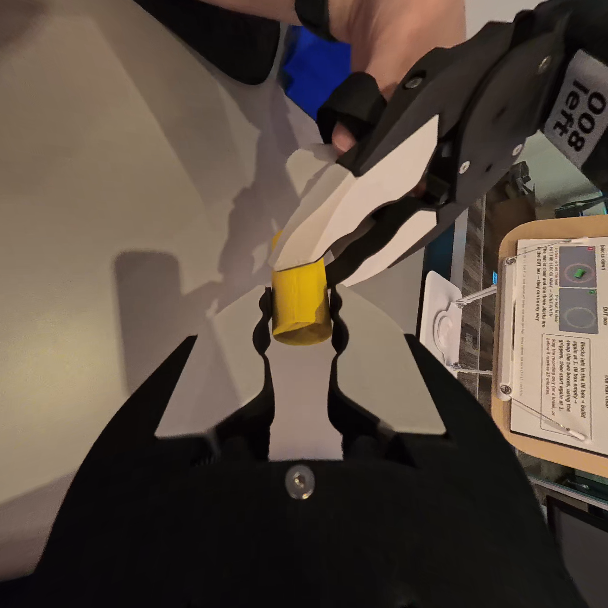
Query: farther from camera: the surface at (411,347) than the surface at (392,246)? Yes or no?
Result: no
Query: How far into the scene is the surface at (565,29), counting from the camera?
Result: 4.0 inches
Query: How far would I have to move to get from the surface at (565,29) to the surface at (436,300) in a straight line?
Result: 18.2 inches
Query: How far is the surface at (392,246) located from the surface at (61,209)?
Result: 9.5 inches
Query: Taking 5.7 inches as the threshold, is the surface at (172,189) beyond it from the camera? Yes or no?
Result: yes
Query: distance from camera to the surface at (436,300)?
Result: 20.5 inches
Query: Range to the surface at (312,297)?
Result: 4.7 inches
